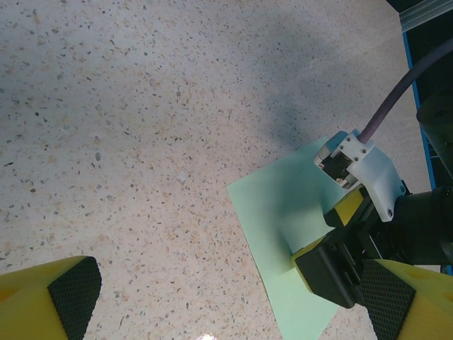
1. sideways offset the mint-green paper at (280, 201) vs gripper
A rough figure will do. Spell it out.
fifty-two millimetres right
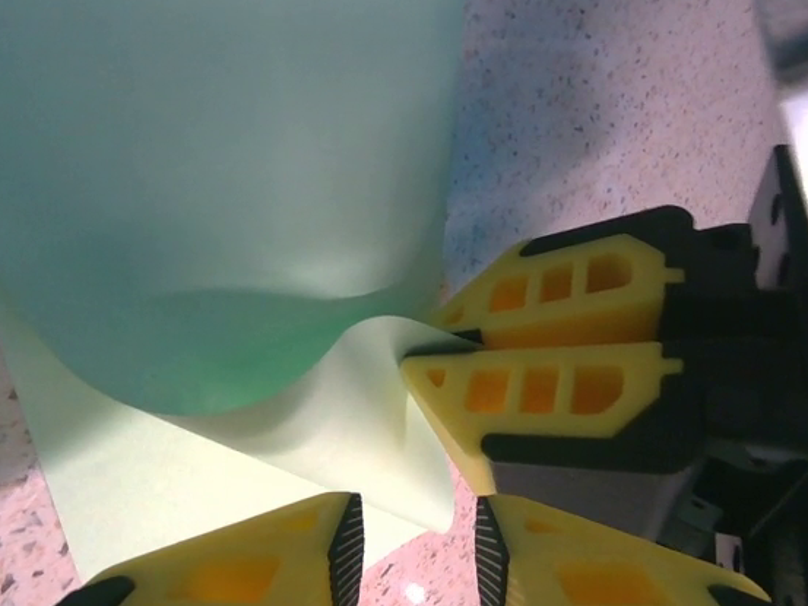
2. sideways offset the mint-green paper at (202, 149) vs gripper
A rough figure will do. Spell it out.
thirty-seven millimetres left
